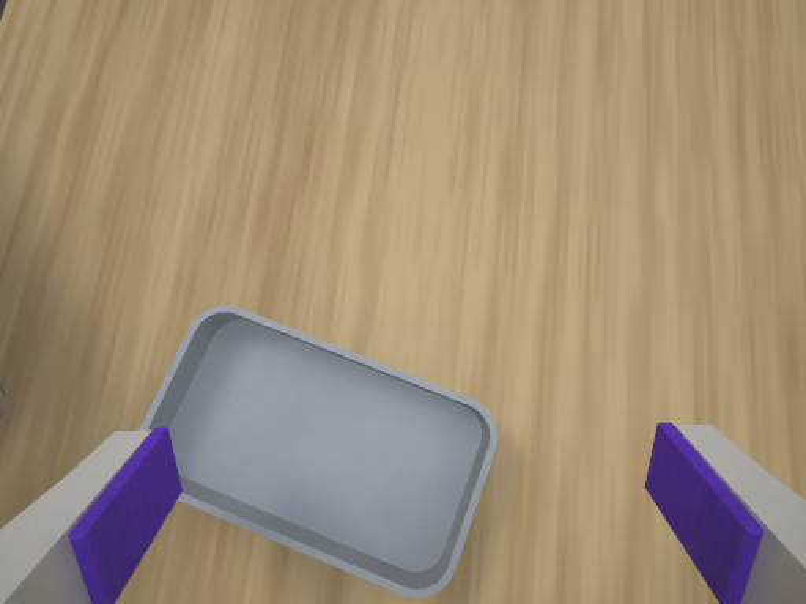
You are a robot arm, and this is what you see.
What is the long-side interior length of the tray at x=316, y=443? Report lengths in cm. approx. 7.1 cm
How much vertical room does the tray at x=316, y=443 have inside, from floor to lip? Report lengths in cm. approx. 1.1 cm
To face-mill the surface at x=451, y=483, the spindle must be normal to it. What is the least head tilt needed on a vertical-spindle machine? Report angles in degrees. approx. 0°
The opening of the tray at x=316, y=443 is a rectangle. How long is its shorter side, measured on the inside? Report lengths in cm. approx. 4.0 cm
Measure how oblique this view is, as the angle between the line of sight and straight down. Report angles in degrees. approx. 12°
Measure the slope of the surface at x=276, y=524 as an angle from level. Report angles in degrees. approx. 88°
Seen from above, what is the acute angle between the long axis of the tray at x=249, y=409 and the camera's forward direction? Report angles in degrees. approx. 72°
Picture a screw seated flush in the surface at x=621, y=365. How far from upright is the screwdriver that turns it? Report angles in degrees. approx. 0°
